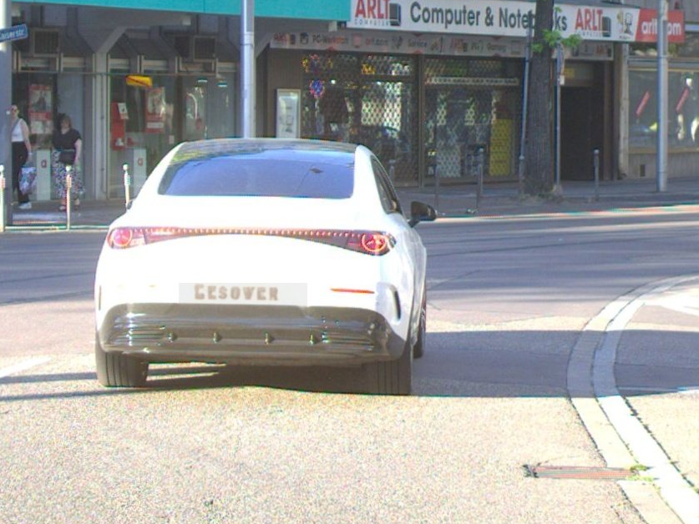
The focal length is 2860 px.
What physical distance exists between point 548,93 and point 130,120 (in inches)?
603

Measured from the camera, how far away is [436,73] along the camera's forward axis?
2351 inches

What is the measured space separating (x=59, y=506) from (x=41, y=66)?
37782mm

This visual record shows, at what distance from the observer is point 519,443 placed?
14397 millimetres

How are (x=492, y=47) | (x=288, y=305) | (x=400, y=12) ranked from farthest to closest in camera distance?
(x=492, y=47) > (x=400, y=12) > (x=288, y=305)

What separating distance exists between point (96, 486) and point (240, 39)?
41580mm

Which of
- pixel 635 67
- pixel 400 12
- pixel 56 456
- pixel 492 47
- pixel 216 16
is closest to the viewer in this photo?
pixel 56 456

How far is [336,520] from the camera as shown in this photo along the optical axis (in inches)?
454

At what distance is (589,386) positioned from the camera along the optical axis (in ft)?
59.4

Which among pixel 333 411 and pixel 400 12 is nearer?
pixel 333 411

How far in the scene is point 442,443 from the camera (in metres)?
14.4

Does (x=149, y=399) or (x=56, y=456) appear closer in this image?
(x=56, y=456)

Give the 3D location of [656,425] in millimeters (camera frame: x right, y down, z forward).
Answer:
(1681, 891, 15699)

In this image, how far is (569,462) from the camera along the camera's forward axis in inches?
539

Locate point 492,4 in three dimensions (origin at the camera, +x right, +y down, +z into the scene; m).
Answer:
(2.89, -5.19, 57.84)

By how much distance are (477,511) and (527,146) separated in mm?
52243

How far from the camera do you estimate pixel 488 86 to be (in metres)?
62.1

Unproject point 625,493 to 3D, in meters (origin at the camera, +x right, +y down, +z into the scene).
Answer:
(1.22, 1.01, 12.65)

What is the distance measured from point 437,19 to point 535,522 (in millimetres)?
44868

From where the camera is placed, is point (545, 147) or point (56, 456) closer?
point (56, 456)

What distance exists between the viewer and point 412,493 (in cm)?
1237

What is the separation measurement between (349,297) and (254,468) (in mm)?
2212

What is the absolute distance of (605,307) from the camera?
2527 cm
